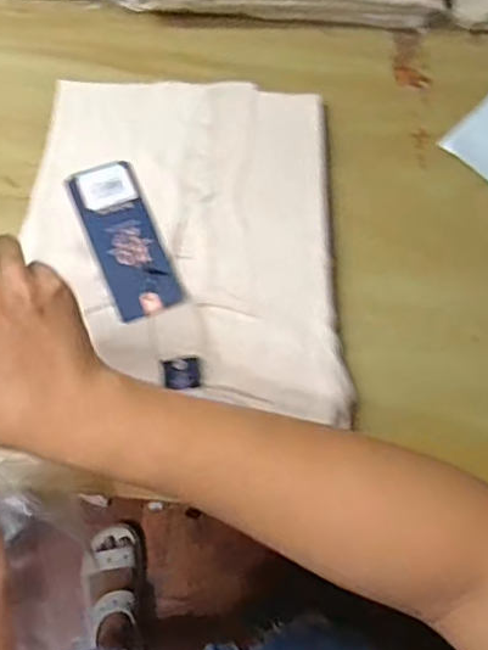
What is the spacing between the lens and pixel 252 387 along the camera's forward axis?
0.437 meters

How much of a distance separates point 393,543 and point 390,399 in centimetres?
16.2

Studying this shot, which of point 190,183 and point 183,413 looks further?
point 190,183

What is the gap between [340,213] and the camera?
0.500 m

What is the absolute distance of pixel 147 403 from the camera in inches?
12.30

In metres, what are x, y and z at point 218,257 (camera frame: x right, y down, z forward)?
(-0.018, -0.047, 0.466)

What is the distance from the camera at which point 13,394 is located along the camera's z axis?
301 mm

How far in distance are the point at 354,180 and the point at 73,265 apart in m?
0.221

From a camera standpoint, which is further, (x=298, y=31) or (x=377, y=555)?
(x=298, y=31)

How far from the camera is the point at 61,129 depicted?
485 mm

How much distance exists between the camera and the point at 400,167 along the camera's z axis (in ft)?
1.721

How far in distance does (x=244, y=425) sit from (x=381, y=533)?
7.3 cm

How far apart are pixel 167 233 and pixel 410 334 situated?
18.1 centimetres

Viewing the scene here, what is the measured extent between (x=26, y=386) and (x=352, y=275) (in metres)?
0.261

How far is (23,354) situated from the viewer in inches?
11.94

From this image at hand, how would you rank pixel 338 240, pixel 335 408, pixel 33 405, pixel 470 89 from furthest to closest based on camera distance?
pixel 470 89 > pixel 338 240 > pixel 335 408 > pixel 33 405

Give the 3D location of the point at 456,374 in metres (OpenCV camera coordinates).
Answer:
(0.141, 0.031, 0.466)

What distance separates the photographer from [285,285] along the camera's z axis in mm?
461

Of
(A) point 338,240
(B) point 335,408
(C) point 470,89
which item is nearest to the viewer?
(B) point 335,408

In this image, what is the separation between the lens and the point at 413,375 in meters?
0.462

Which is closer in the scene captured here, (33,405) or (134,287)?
(33,405)

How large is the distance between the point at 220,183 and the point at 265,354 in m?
0.130

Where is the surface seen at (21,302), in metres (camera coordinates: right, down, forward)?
(-0.102, -0.010, 0.307)
